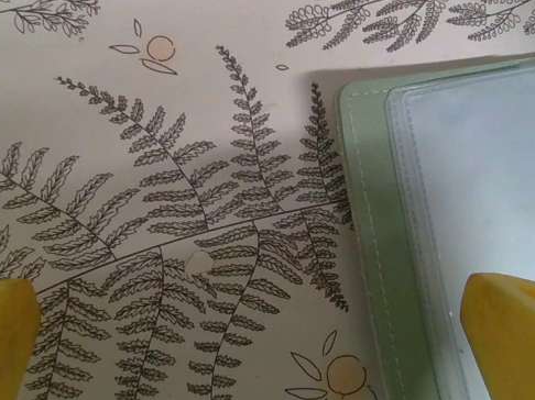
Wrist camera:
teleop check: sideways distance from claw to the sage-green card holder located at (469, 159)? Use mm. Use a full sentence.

The side offset from the fingertips to the sage-green card holder located at (469, 159) works out to 61 mm right.

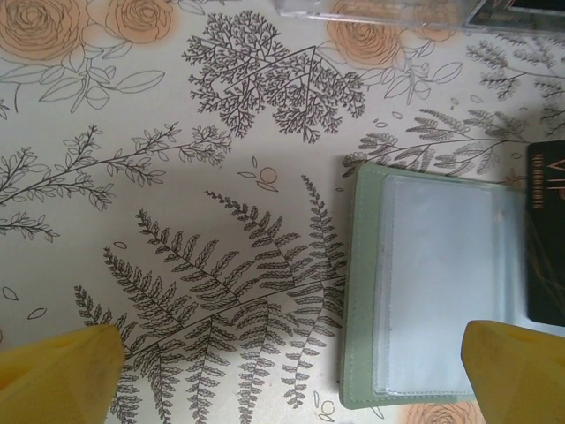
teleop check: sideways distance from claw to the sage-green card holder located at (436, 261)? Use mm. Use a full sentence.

The side offset from the fingertips to the sage-green card holder located at (436, 261) works out to 71 mm right.

